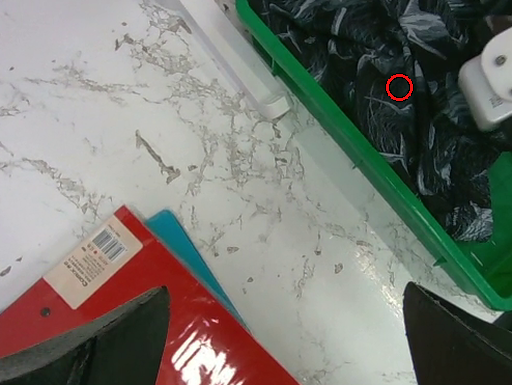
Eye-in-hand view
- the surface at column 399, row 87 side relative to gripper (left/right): right
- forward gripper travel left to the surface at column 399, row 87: 250 millimetres
